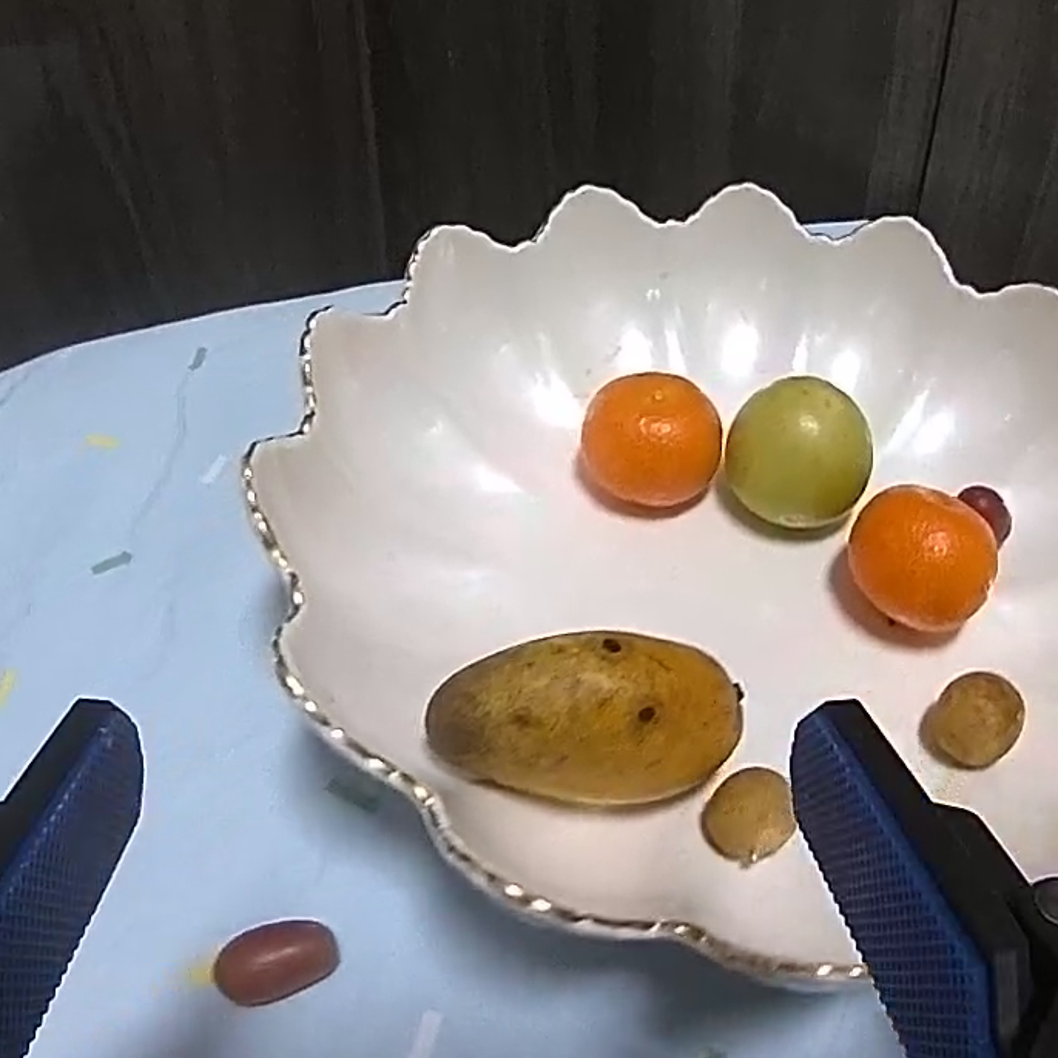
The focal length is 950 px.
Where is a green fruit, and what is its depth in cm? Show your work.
Location: (798, 448)
Edge pixels: (798, 377), (798, 529)
Apparent size = 529 − 377 = 152 px
Actual size ≈ 4.7 cm
Distance = focal length × actual size / apparent size = 950 × 4.7 / 152 = 29.4 cm
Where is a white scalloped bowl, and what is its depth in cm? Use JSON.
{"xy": [429, 517], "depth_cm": 29.2}
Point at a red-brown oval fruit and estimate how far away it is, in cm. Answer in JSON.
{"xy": [284, 956], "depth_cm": 19.6}
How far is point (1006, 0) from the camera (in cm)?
36.3
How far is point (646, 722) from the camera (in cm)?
19.7
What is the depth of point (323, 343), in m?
0.27
